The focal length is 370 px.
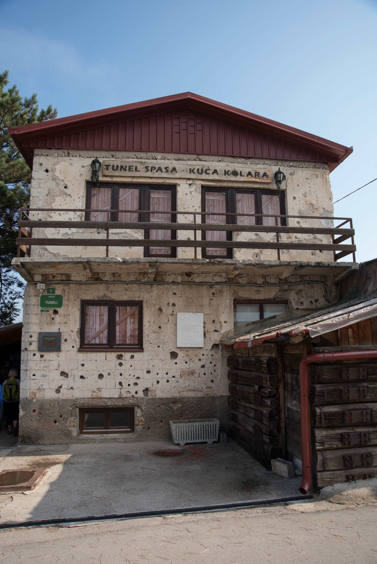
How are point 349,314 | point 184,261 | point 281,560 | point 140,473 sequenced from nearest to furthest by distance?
point 281,560
point 349,314
point 140,473
point 184,261

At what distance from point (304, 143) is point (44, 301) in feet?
27.2

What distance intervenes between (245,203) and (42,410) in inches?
291

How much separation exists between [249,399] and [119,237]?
5087 millimetres

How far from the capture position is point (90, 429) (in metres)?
8.65

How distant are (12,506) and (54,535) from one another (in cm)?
123

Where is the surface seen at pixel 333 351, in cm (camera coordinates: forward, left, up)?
(521, -206, -98)

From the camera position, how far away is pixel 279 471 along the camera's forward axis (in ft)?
19.2

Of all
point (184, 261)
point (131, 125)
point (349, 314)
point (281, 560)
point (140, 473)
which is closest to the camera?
point (281, 560)

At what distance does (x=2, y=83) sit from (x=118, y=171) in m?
10.6

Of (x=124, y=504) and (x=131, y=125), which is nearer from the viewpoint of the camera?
(x=124, y=504)

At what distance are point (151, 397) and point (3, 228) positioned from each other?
33.5ft

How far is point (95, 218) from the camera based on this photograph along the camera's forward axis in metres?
9.73

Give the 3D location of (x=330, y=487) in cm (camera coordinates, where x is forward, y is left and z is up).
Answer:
(498, -192, -279)

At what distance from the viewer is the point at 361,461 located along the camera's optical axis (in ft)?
16.8

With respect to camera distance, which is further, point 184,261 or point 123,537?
point 184,261

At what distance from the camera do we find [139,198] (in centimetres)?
992

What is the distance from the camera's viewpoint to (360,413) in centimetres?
519

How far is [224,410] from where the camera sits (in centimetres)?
881

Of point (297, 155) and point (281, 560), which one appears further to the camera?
point (297, 155)

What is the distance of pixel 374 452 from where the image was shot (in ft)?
17.0

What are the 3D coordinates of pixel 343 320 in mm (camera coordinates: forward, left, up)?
(5008, -2112, -523)

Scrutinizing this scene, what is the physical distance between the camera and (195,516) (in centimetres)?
468
